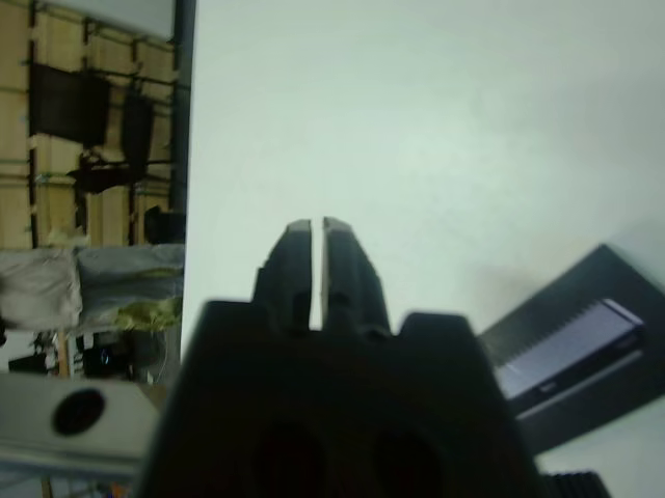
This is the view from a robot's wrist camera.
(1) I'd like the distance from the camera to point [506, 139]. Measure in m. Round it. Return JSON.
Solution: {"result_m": 0.16}
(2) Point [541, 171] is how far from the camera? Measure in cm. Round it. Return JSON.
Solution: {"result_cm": 15}
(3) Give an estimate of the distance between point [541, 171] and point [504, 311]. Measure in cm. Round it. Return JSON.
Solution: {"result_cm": 7}
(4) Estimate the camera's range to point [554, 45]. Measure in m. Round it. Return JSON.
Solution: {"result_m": 0.14}
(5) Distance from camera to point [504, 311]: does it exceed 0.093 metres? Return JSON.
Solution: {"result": true}
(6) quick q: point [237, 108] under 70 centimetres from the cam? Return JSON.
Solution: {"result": true}
